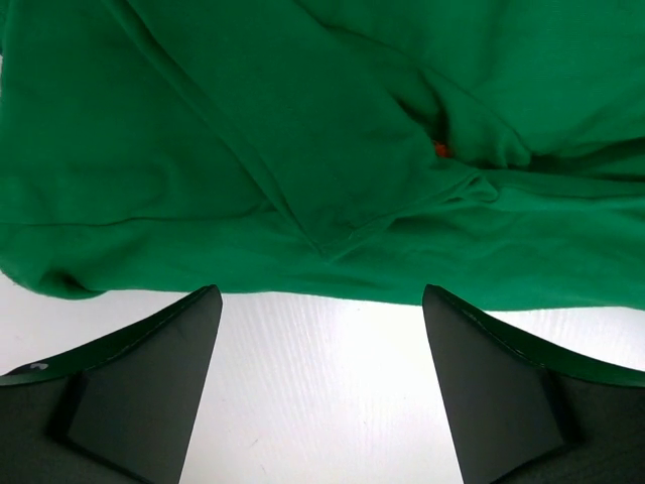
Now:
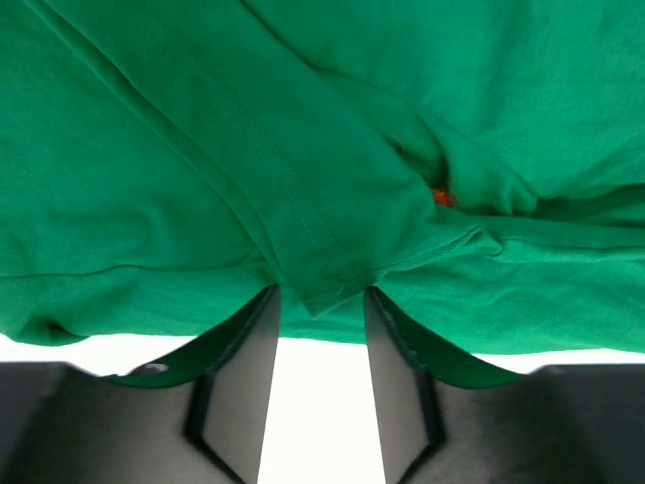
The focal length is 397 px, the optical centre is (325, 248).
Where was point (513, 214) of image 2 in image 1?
[508, 167]
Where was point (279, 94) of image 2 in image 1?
[290, 48]
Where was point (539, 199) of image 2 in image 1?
[533, 154]
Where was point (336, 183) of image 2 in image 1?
[342, 133]
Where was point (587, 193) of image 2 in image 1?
[577, 148]
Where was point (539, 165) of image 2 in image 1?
[533, 119]
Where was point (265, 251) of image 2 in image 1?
[275, 200]
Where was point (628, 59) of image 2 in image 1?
[615, 15]
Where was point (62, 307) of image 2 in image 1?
[79, 258]
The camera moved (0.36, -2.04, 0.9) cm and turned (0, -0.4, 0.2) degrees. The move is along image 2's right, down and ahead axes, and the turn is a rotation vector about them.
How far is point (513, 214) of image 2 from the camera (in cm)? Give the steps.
In image 1: (508, 167)
Lens distortion: small
Corrected for the turn = (508, 167) rotated by (0, 0.4, -0.2) degrees = (511, 166)
Disparity in y = 166 - 214 = -48 px
Pixels from centre = 166 - 248 = -82 px
Depth = (focal length * move down - pixels from centre * move ahead) / disparity = (397 * (-2.04) - (-82) * 0.9) / (-48) = (-809.88 - (-73.8)) / (-48) = -736.08 / (-48) = 15.3 cm
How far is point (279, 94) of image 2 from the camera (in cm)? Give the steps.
In image 1: (290, 48)
Lens distortion: small
Corrected for the turn = (290, 48) rotated by (0, 0.4, -0.2) degrees = (292, 48)
Disparity in y = 48 - 94 = -46 px
Pixels from centre = 48 - 248 = -200 px
Depth = (focal length * move down - pixels from centre * move ahead) / disparity = (397 * (-2.04) - (-200) * 0.9) / (-46) = (-809.88 - (-180)) / (-46) = -629.88 / (-46) = 13.7 cm
